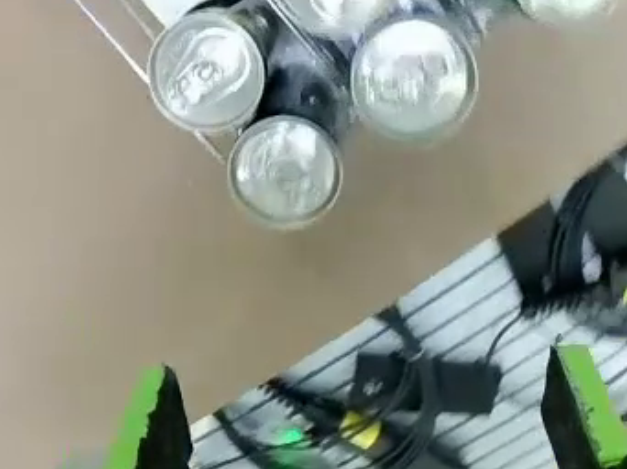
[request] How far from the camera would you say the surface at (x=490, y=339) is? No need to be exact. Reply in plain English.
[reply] Approximately 0.65 metres.
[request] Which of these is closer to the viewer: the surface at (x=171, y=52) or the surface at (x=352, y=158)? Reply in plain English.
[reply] The surface at (x=171, y=52) is nearer the lens.
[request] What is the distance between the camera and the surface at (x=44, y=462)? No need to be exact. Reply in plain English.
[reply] Around 0.55 metres.
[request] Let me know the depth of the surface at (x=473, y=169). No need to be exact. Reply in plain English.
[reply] The camera is 0.42 metres from the surface at (x=473, y=169).
